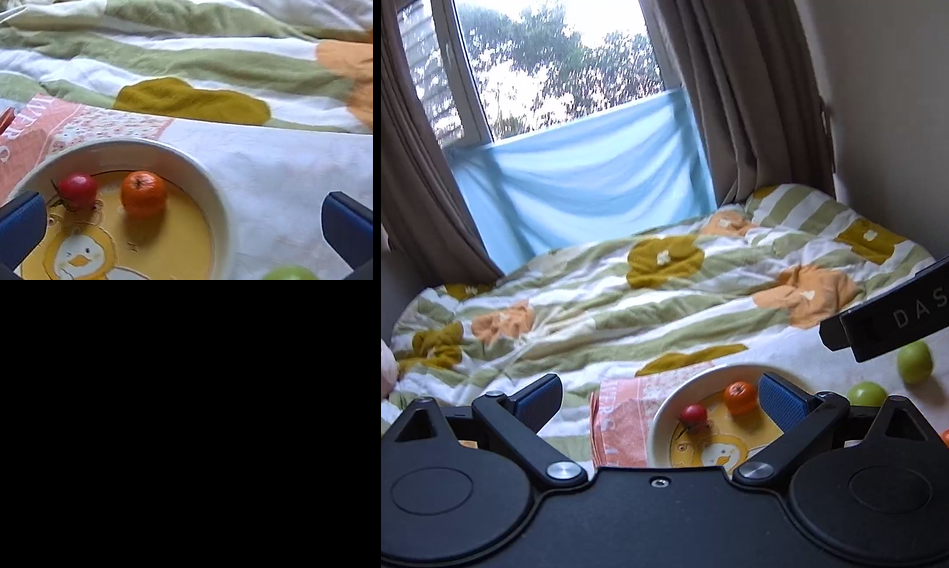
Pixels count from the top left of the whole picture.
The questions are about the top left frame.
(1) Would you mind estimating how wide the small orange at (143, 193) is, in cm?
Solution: 3.8 centimeters.
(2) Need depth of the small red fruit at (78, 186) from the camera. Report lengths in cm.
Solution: 35.2 centimeters.
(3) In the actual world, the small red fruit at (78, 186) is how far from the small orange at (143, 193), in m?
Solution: 0.058 meters.
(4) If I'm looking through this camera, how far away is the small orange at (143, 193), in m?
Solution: 0.339 meters.
